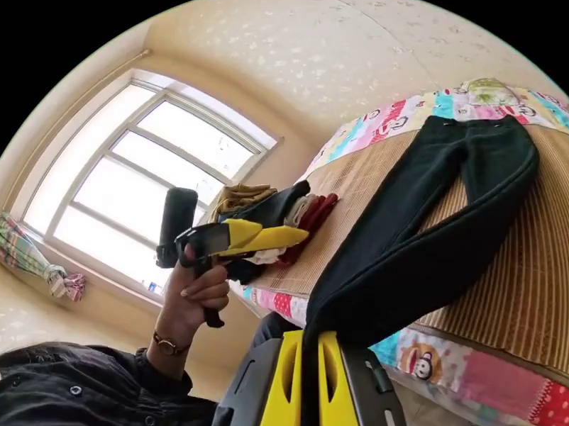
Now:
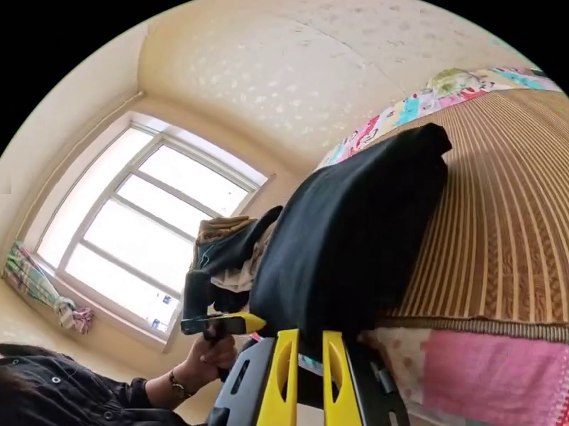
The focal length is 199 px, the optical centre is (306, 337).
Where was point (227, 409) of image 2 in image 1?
on the gripper
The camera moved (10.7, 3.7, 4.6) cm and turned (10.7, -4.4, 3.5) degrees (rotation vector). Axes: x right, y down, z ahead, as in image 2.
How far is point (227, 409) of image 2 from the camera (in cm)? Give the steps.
Match in image 1: it moves with the camera, so can't triangulate
Depth by eye ≈ 7.4 cm
